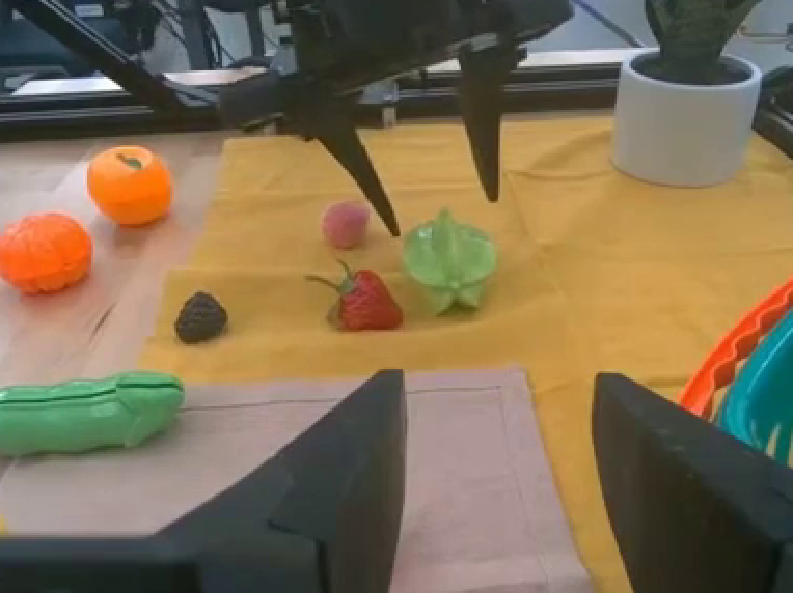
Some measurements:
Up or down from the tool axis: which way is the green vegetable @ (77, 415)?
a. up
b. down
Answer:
b
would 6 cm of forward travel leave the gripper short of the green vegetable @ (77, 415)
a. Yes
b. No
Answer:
a
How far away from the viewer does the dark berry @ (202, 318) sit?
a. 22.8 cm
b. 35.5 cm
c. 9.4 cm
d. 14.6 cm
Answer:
b
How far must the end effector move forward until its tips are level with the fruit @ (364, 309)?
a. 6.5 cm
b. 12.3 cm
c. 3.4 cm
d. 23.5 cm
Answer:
d
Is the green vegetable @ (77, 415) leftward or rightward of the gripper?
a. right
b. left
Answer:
b
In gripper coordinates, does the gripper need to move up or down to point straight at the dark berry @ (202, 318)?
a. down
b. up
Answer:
a
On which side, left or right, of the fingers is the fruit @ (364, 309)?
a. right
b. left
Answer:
b
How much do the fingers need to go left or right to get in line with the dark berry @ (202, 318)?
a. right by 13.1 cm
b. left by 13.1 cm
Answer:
b
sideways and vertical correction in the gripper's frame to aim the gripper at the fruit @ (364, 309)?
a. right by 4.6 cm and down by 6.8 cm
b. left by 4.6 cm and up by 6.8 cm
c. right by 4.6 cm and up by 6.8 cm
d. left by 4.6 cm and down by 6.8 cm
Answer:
d
